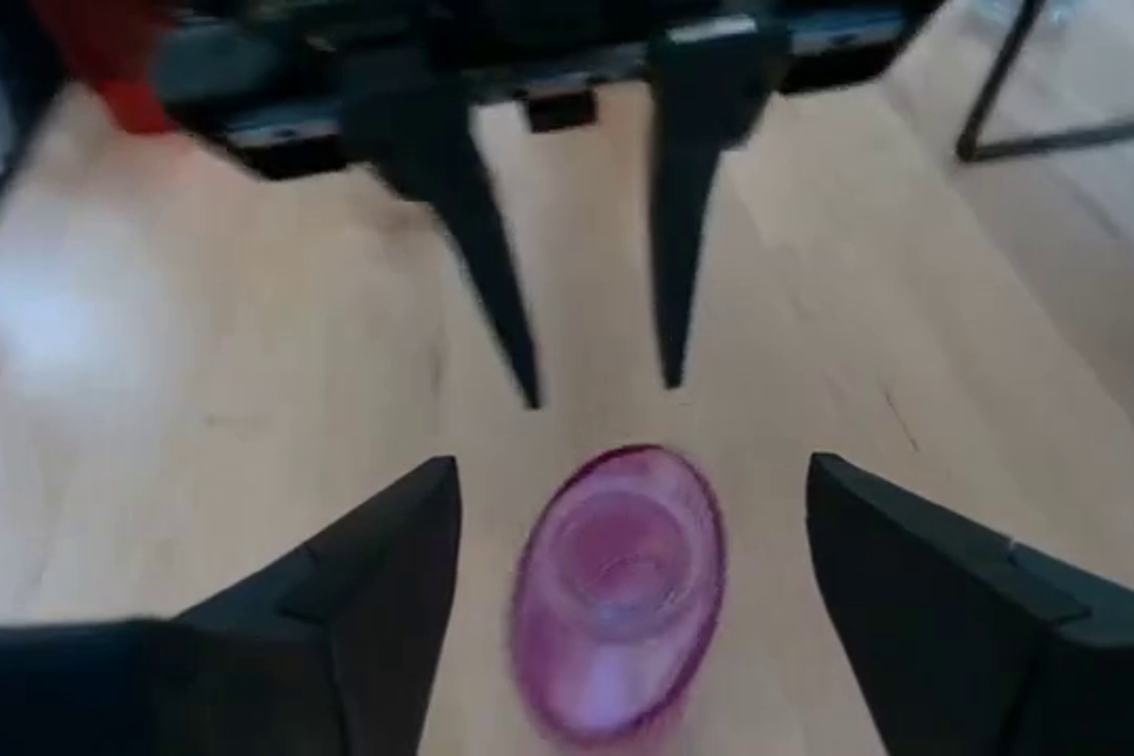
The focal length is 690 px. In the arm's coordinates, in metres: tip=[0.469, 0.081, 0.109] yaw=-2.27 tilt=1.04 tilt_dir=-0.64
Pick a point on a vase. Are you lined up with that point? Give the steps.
Vase: at (616, 578)
Where the gripper would land, going straight down: (632, 606)
Error right in the image ≈ -0.003 m
Error up in the image ≈ 0.005 m
Image right, in the arm's axes = (cos(yaw), sin(yaw)) = (cos(-2.27), sin(-2.27)) = (-0.644, -0.765)
Image up, in the arm's axes = (-sin(yaw), cos(yaw)) = (0.765, -0.644)
Move = error right · image right + error up · image up = -0.003 · (-0.644, -0.765) + 0.005 · (0.765, -0.644) = (0.006, -0.001) m
Target = tip + move = (0.469, 0.081) + (0.006, -0.001) = (0.475, 0.080) m
Distance to move = √(0.006² + (-0.001)²) = 0.006 m
Lined up (within 0.02 m)? 0.006 < 0.02, so yes
